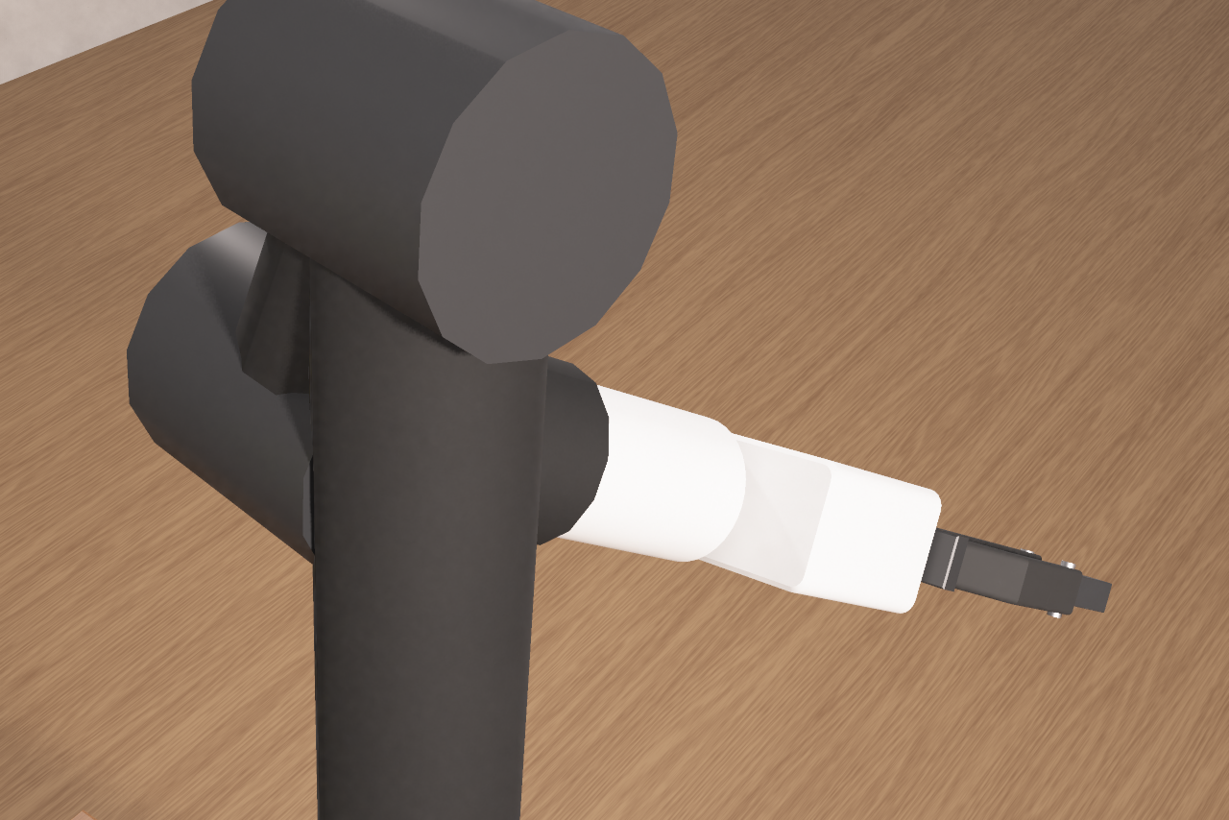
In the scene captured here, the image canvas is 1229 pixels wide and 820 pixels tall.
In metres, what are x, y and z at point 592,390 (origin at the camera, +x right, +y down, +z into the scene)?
(-0.005, -0.005, 0.439)

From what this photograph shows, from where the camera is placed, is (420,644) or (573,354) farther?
(573,354)

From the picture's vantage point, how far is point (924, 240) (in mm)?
2591

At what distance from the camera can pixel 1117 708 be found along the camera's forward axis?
1.85 meters

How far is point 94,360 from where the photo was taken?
97.48 inches

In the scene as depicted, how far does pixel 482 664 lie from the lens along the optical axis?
1.218 ft

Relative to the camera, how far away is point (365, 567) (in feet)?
1.17

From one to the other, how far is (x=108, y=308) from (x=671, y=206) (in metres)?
0.87

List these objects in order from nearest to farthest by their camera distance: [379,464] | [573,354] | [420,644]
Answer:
[379,464] → [420,644] → [573,354]

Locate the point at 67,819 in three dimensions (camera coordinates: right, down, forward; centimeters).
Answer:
(-57.4, 43.0, 182.2)

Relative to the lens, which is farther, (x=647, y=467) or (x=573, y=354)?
(x=573, y=354)

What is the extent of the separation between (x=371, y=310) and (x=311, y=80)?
0.04 metres

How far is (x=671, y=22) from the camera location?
3220 millimetres

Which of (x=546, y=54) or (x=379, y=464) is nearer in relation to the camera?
(x=546, y=54)

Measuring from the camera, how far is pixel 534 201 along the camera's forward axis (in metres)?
0.31

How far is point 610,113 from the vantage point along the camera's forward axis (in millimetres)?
312

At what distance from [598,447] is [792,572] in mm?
69

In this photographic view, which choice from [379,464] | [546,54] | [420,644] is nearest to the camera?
[546,54]

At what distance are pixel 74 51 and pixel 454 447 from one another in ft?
10.36

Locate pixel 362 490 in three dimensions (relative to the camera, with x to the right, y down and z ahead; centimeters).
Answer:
(-5.0, 1.6, 34.6)

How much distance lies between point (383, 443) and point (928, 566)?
210 mm

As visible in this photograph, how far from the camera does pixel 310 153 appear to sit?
0.31m

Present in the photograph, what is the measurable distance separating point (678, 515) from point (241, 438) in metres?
0.13
